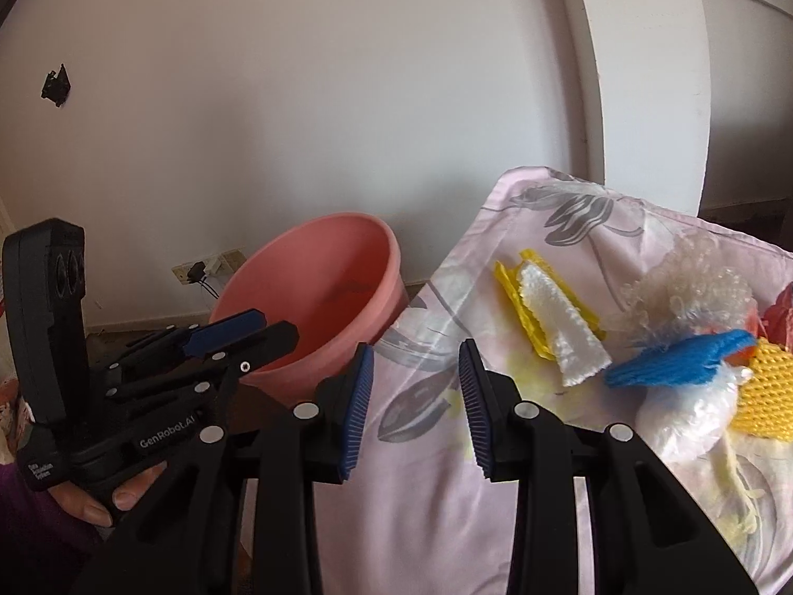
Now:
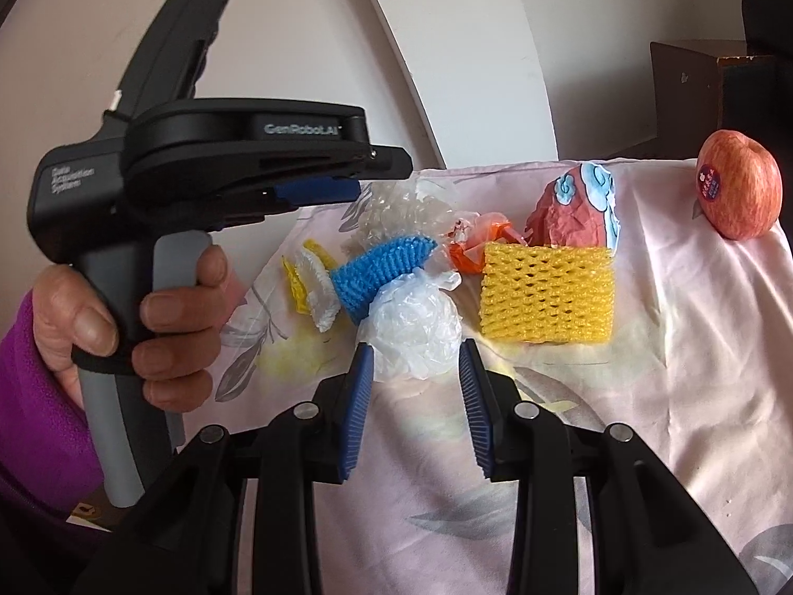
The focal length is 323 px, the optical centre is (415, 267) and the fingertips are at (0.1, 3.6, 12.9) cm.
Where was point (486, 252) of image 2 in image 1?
[758, 348]
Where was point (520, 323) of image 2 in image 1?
[756, 419]
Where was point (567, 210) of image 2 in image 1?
out of view
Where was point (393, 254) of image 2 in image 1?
[719, 345]
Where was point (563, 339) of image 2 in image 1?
[772, 435]
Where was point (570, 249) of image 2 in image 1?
out of view
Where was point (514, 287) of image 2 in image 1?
[765, 386]
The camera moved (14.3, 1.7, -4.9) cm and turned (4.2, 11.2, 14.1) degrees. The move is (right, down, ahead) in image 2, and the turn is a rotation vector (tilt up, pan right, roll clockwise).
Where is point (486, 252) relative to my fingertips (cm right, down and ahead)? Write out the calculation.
Match in image 1: (758, 348)
Lens distortion: too large to triangulate
Depth ≈ 18.5 cm
Right of the camera = (x - centre x) × depth / focal length = (486 - 415) × 18.5 / 323 = 4.1 cm
Down from the camera = (y - centre y) × depth / focal length = (252 - 267) × 18.5 / 323 = -0.9 cm
From the fingertips = (right, down, depth) - fingertips = (4.1, -0.9, 18.5) - (0.1, 3.6, 12.9) = (4.0, -4.5, 5.6) cm
Between the fingers? no
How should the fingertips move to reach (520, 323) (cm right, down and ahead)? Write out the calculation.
Match in image 1: (756, 419)
Lens distortion: too large to triangulate
Depth ≈ 17.5 cm
Right of the camera ≈ 6.0 cm
Down from the camera ≈ 3.2 cm
From the fingertips = (right, down, depth) - fingertips = (6.0, 3.2, 17.5) - (0.1, 3.6, 12.9) = (5.9, -0.4, 4.6) cm
Between the fingers? no
